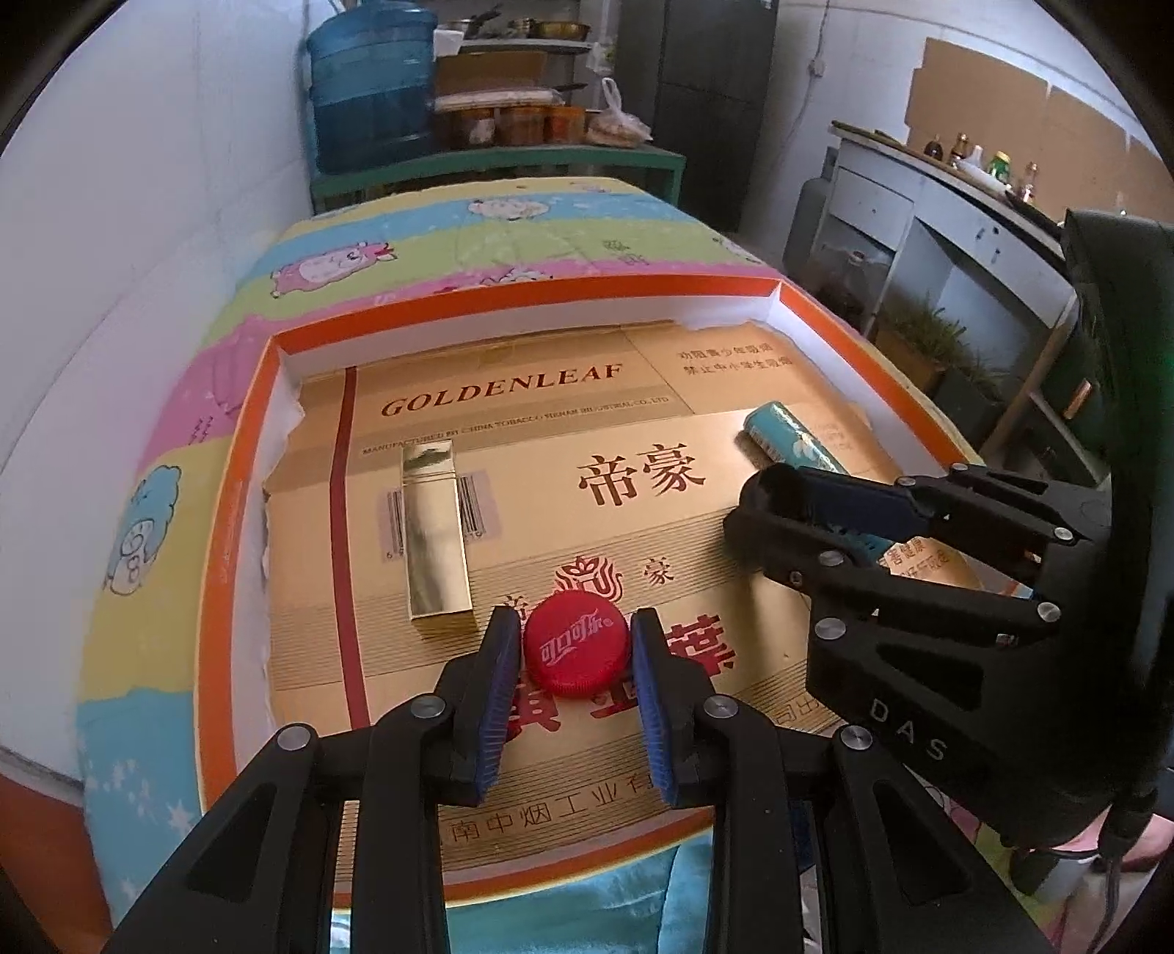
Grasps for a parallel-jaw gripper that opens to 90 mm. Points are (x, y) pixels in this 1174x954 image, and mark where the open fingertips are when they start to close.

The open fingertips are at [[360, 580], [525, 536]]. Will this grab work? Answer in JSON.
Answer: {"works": true}

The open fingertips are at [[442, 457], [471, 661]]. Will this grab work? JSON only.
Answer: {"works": true}

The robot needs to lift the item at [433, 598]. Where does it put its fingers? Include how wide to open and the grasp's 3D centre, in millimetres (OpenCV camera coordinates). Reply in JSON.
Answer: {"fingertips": [[379, 556], [502, 536]], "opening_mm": 41, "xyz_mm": [-44, 14, 138]}

